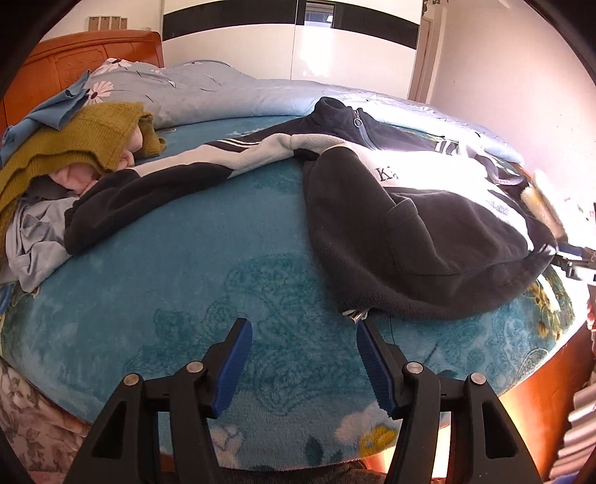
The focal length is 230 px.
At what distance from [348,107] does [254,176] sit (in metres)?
0.242

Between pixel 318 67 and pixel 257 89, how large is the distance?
1.158 m

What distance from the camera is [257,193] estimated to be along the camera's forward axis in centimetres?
25.4

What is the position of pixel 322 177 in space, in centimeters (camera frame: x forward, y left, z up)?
(21.6, -2.1, 8.4)

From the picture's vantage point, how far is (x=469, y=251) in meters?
0.178

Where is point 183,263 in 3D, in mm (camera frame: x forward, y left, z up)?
(176, 100, -1)

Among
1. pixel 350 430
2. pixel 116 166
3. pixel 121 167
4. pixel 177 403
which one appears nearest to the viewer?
pixel 177 403

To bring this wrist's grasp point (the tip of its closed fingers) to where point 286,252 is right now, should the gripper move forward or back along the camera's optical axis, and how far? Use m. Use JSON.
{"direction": "forward", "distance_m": 0.060}

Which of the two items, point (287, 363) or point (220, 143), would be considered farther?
point (220, 143)

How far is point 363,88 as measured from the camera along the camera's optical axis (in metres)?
1.450

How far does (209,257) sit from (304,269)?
81 mm

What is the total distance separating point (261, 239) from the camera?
20.1 centimetres

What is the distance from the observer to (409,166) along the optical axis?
1.070ft

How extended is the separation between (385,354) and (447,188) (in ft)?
1.015

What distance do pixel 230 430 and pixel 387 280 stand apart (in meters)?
0.140

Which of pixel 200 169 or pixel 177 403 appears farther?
pixel 200 169

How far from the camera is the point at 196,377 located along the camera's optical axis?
67 millimetres

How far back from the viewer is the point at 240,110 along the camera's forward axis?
51.1 centimetres

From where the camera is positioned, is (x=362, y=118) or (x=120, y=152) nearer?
(x=120, y=152)

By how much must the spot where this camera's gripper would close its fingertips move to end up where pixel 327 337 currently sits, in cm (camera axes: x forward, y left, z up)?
(1.3, -1.7, -1.4)

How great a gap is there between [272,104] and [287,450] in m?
0.683

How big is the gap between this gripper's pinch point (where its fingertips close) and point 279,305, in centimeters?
3.1

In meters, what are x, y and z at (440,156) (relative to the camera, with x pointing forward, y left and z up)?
(0.347, -0.266, 0.203)

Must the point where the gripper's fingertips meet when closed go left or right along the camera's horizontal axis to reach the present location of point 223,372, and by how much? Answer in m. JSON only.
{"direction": "left", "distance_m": 0.028}

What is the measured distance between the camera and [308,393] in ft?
0.390

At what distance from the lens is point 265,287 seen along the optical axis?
0.545ft

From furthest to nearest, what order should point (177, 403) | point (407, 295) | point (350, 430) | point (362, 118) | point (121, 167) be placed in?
point (362, 118) → point (121, 167) → point (407, 295) → point (350, 430) → point (177, 403)
